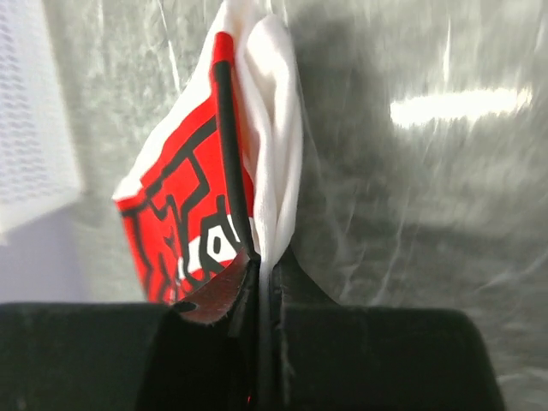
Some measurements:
Operator: Depth reading at point (129,134)?
Robot: The depth is 31.1 cm.
Operator: Order point (334,212) and point (480,29) by distance to the camera: which is closest?
Robot: The closer one is point (480,29).
Operator: point (154,15) or point (270,209) nearer to camera
Robot: Closer: point (270,209)
Operator: what is distance of point (56,189) to the camera
Robot: The depth is 43.6 cm.
Operator: What depth would a depth sensor at the camera report for point (502,235)?
Robot: The depth is 10.8 cm.
Operator: Straight-line distance, point (334,212) to point (56,189)?
Robot: ~42.5 cm
Operator: What is the direct line distance between point (129,134) and point (154,15)?
Robot: It comes to 11.5 cm.
